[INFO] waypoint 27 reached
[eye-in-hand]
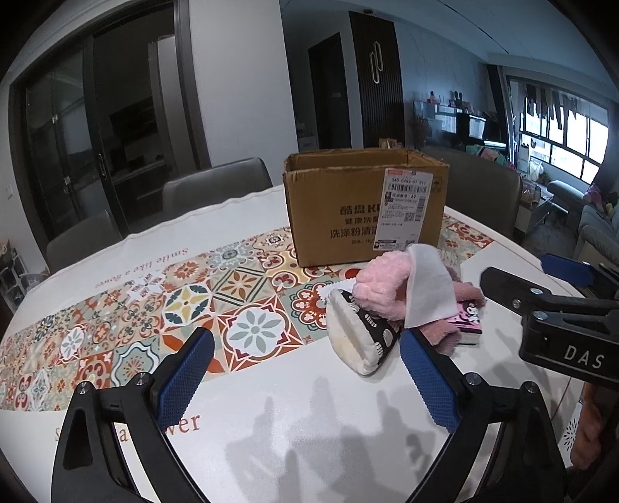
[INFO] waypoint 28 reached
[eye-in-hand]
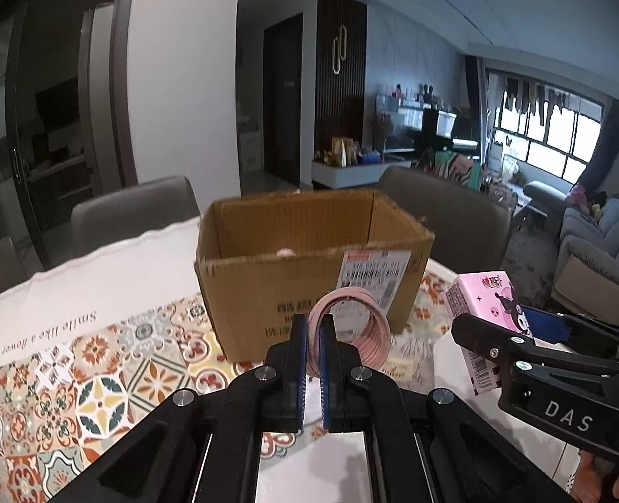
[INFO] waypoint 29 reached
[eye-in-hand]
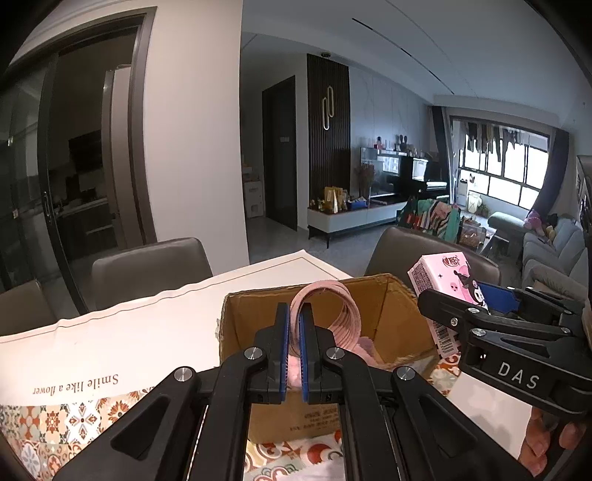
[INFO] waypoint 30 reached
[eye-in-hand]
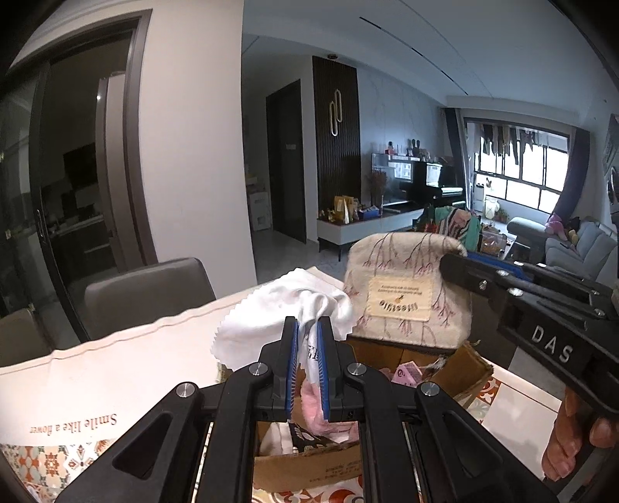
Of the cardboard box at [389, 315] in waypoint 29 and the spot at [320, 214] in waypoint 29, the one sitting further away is the spot at [320, 214] in waypoint 29.
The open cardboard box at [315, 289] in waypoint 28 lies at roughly 24.5 centimetres from the camera.
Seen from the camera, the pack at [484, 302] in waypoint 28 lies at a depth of 12.9 centimetres.
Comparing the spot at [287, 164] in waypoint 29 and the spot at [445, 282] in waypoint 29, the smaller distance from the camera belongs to the spot at [445, 282] in waypoint 29.
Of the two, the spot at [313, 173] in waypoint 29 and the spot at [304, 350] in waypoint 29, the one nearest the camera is the spot at [304, 350] in waypoint 29.
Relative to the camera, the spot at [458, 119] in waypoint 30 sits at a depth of 323.0 centimetres.
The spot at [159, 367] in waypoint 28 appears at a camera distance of 27.1 centimetres.
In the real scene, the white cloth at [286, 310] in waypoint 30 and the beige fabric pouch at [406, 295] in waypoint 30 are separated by 7.6 centimetres, point to point.
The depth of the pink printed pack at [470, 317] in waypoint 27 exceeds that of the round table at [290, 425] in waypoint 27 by 3.5 centimetres.
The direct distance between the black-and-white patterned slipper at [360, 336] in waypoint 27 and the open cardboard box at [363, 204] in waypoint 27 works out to 17.7 centimetres.
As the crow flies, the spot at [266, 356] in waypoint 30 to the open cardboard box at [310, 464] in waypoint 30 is 11.5 centimetres.
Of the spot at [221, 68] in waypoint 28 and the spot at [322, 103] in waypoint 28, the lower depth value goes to the spot at [221, 68] in waypoint 28.
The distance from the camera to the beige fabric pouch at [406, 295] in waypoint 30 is 14.1 centimetres.
